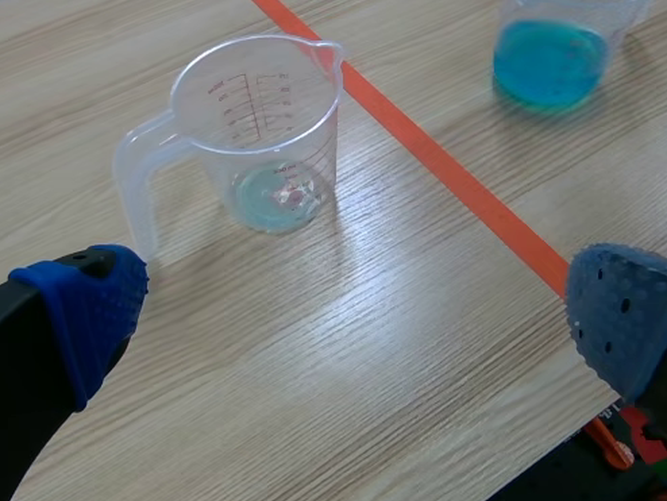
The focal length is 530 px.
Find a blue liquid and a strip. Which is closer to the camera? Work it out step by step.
Blue liquid: at (548, 62), depth ~ 35.2 cm
Strip: at (536, 254), depth ~ 31.8 cm
Compare the depths: 31.8 < 35.2
Closer to the camera: strip
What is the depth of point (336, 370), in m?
0.292
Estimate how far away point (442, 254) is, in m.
0.326
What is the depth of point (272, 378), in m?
0.293
